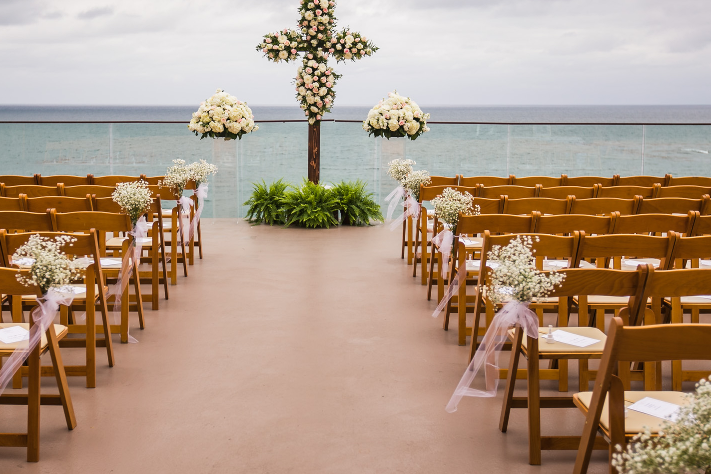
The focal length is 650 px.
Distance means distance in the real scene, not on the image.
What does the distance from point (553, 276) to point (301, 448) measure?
4.44 ft

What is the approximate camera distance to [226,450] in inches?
117

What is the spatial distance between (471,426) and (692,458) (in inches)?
75.3

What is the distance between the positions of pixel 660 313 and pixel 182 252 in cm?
420

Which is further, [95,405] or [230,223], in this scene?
[230,223]

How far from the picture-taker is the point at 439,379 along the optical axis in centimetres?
390

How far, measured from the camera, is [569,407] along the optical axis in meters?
3.40

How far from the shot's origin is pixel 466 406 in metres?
3.55

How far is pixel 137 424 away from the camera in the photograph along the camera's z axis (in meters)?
3.21

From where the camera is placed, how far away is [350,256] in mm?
7109

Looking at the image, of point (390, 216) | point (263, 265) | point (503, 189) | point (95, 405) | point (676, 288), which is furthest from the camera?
point (390, 216)

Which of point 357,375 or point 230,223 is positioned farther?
point 230,223

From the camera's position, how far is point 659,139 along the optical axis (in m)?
10.0

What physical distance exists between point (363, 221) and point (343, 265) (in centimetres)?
248

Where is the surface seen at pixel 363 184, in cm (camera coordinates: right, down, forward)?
(12, -77, 951)

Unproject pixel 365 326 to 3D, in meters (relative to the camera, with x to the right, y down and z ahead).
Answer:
(0.07, 0.65, 4.82)

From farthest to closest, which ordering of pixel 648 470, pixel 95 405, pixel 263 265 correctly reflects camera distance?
pixel 263 265, pixel 95 405, pixel 648 470

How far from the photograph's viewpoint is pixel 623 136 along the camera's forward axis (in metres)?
9.97

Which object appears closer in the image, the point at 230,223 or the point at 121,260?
the point at 121,260

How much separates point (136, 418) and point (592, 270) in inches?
89.7

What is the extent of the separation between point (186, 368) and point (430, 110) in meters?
75.1

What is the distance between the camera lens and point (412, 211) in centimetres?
651

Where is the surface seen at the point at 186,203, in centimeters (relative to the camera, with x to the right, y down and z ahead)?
(-168, -33, 635)
